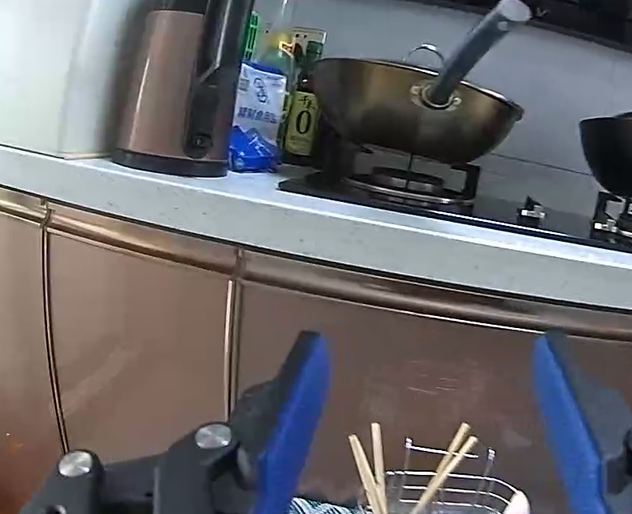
Prompt: depth from camera for the spot at (455, 29)
I need it in metres. A rough figure will do. Tell me briefly.
Response: Roughly 0.92 metres.

Prompt: Calculate the distance from the spot at (87, 77) to the spot at (455, 29). I need it in metres. A rough figure will do. Tell me briefly.
Response: Somewhere around 0.74 metres.

Prompt: Nearer to camera: the spot at (218, 307), or the spot at (246, 448)? Tell me briefly.
Response: the spot at (246, 448)

Prompt: Let me know whether the spot at (112, 160) is farther from the camera than 0.83 metres. (Y/N)
Response: N

Prompt: The spot at (87, 77) is how far from the camera? I need it in metres. A rough figure will do. Answer in a sentence.
Response: It's about 0.51 metres away.

